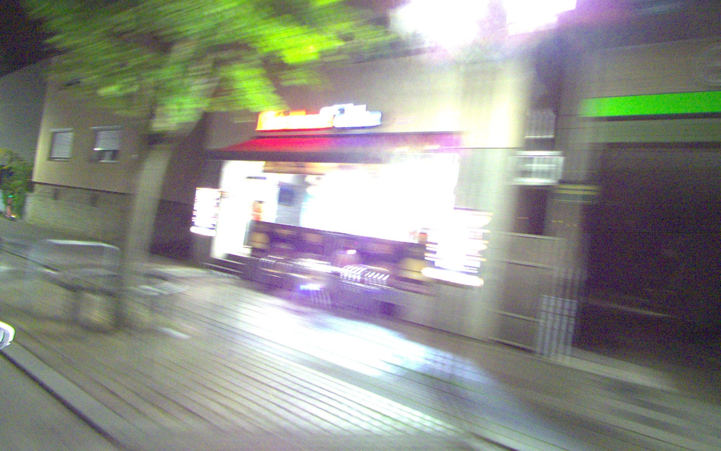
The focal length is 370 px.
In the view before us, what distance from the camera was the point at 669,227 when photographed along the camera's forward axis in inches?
548

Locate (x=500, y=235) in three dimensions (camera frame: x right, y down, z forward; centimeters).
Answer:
(242, -1, 646)

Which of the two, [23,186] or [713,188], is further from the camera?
[23,186]

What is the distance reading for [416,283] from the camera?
713cm

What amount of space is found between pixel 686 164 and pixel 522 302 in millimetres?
3241

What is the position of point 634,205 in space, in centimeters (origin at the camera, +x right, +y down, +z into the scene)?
(704, -74, 958)

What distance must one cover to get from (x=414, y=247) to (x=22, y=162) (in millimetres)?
21092

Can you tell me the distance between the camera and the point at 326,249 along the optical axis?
8.29 metres

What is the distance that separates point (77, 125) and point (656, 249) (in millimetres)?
47424

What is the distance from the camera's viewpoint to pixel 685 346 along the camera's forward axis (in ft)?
29.0

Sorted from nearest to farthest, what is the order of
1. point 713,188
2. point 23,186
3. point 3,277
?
point 3,277, point 713,188, point 23,186

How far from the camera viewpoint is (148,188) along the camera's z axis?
440 cm

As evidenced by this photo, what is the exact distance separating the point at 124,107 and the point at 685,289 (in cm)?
1728

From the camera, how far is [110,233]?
12987mm

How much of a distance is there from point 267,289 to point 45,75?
5160 millimetres

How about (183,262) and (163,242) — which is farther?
(163,242)

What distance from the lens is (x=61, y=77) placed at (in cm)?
513

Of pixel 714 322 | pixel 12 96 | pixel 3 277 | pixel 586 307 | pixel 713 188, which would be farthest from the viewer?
pixel 12 96

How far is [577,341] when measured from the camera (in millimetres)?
7493

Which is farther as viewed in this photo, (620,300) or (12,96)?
(12,96)

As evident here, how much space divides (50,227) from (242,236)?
10.9 m

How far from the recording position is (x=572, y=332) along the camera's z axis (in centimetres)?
860

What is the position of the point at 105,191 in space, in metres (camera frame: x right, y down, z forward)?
(-9.36, -1.55, 13.54)
